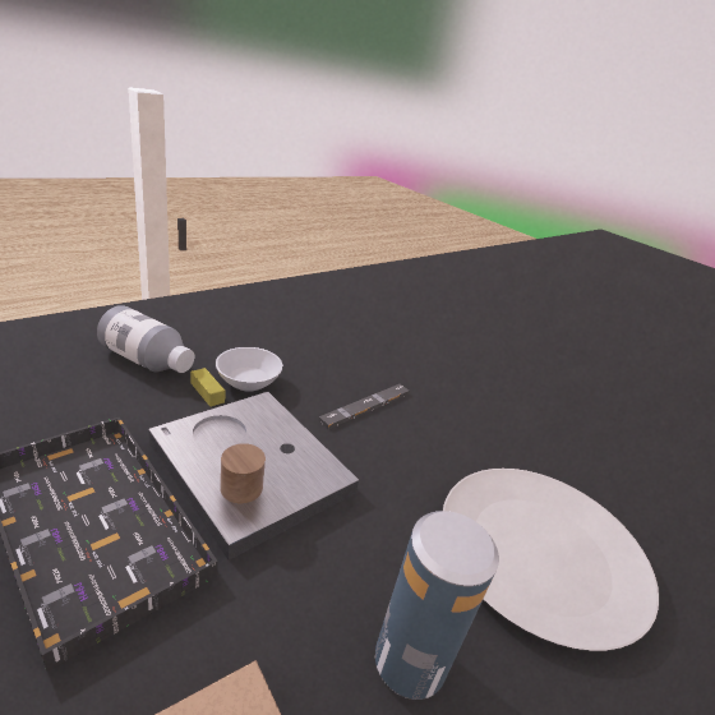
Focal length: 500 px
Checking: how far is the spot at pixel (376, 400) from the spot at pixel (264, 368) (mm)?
~150mm
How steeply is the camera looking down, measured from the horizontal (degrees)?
~30°
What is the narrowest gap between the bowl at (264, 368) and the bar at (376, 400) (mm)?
~73mm
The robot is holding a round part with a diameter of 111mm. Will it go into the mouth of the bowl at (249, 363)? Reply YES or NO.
NO
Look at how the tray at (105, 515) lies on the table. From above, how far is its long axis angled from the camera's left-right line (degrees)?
~49°
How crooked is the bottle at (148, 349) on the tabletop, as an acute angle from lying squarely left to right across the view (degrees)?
~29°
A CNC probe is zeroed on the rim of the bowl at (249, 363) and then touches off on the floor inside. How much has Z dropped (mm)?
~21mm
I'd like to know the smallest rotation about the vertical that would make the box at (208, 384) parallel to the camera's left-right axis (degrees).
~51°
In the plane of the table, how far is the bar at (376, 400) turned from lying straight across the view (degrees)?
~42°
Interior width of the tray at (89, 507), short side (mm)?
~115mm
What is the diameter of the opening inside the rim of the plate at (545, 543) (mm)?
~193mm
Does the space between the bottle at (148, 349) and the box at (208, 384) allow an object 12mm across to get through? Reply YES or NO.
NO
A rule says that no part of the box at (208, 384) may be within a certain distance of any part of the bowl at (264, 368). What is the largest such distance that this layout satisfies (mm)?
~7mm
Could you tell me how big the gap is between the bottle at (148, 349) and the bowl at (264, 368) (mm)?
~26mm
